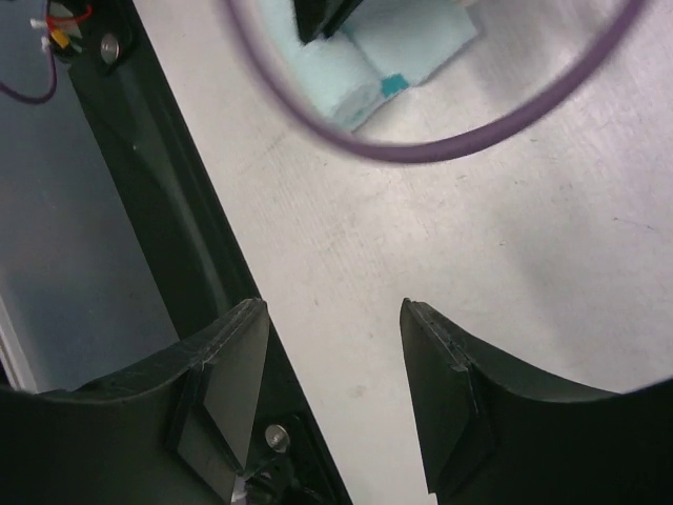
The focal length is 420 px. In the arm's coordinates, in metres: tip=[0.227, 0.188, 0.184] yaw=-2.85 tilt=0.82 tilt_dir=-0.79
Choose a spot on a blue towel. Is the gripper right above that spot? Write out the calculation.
Blue towel: at (393, 42)
Spot straight below the gripper: (439, 239)
Offset right in the image ≈ -0.040 m
Offset up in the image ≈ 0.145 m
Image right, in the arm's axes = (cos(yaw), sin(yaw)) = (cos(-2.85), sin(-2.85)) = (-0.958, -0.287)
Image up, in the arm's axes = (-sin(yaw), cos(yaw)) = (0.287, -0.958)
Move = offset right × image right + offset up × image up = -0.040 × (-0.958, -0.287) + 0.145 × (0.287, -0.958) = (0.080, -0.127) m
Target = tip + move = (0.227, 0.188) + (0.080, -0.127) = (0.307, 0.061) m
Distance to move = √(0.080² + (-0.127)²) = 0.150 m
Lined up (within 0.02 m)? 0.150 ≥ 0.02, so no
